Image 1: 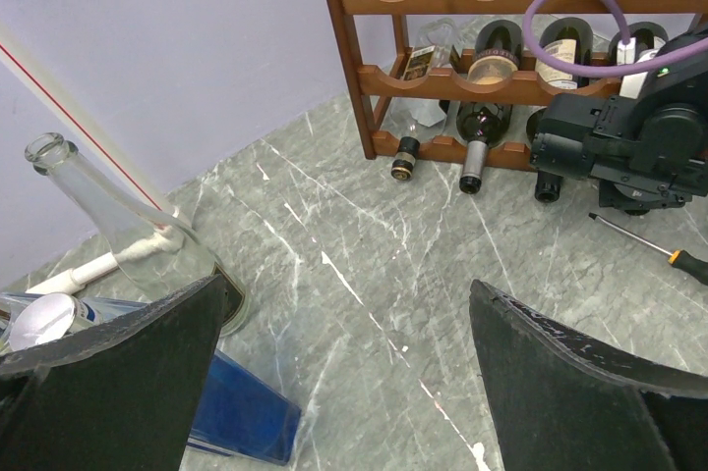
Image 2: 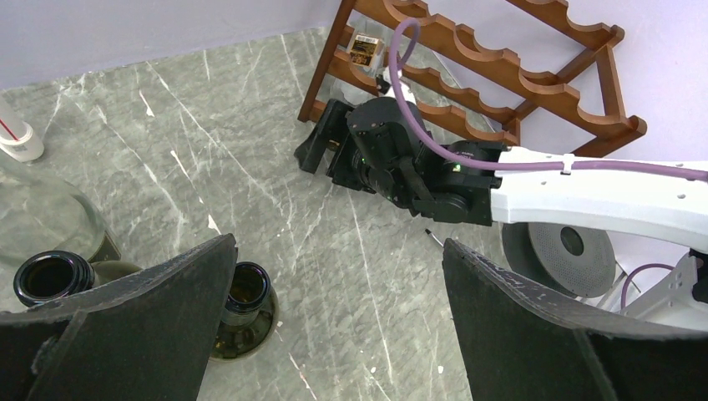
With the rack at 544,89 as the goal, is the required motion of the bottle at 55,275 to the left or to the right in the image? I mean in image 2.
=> right
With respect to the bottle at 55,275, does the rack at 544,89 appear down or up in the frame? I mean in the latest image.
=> up
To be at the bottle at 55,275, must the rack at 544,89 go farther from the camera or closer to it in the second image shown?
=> closer
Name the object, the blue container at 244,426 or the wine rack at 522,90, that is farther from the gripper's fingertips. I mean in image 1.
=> the wine rack
